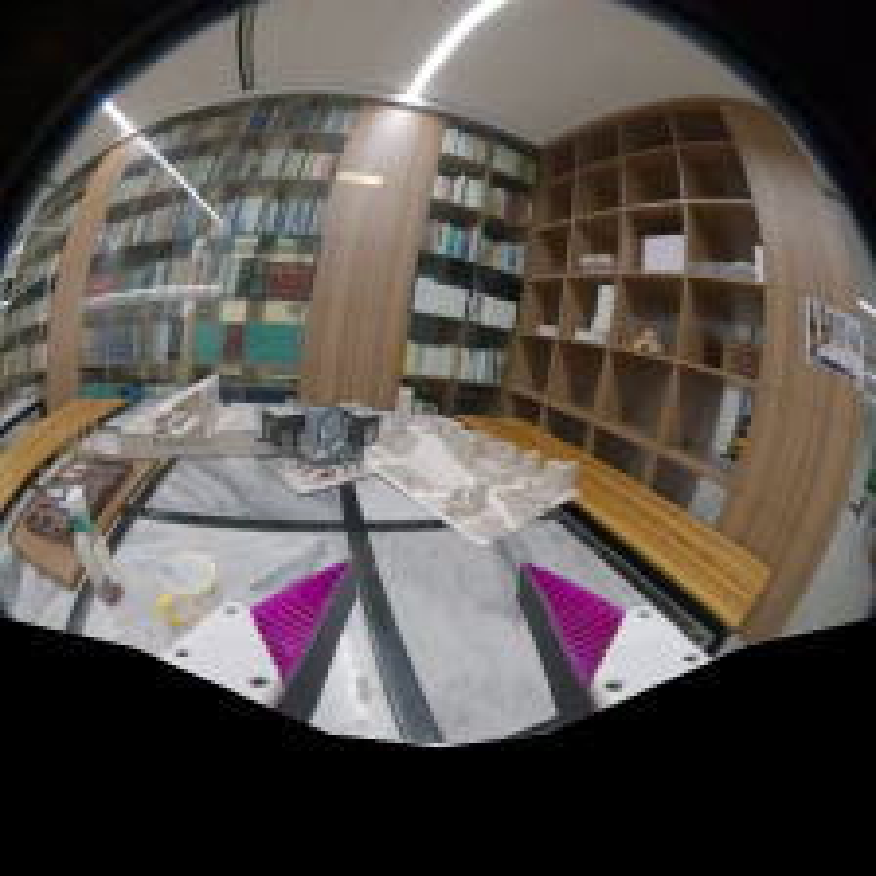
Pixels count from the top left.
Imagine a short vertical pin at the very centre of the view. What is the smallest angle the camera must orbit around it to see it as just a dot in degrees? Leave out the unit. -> 73
